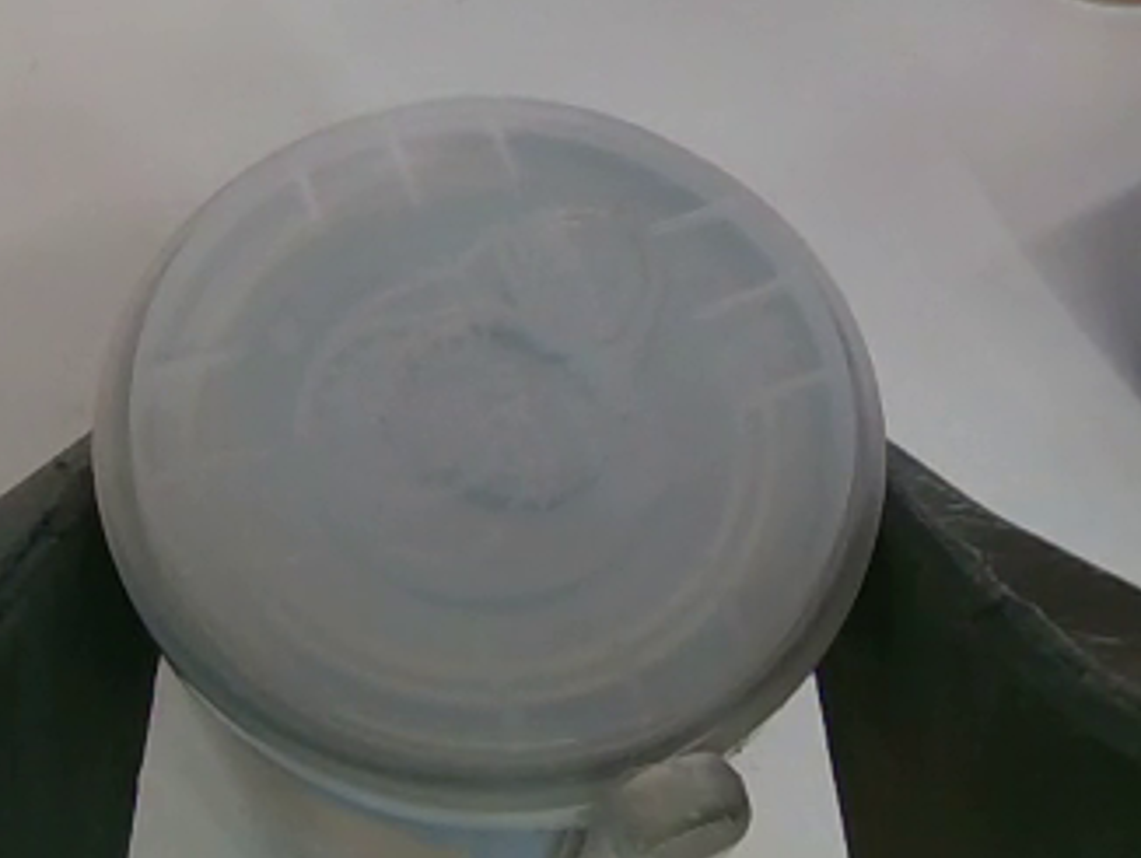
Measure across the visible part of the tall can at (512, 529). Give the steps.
Actual span ≈ 6.9 cm
Edges: (270, 158), (725, 856)
Span in pixels = √((725 - 270)² + (856 - 158)²) = 833 px
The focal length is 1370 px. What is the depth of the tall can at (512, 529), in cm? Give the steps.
Depth = focal length × actual span / span in pixels = 1370 × 6.9 / 833 = 11.3 cm
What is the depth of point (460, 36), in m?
0.331
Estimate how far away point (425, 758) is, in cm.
9.6
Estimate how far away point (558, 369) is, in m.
0.112
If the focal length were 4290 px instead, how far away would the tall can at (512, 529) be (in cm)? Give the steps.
Depth = focal length × actual span / span in pixels = 4290 × 6.9 / 833 = 35.5 cm
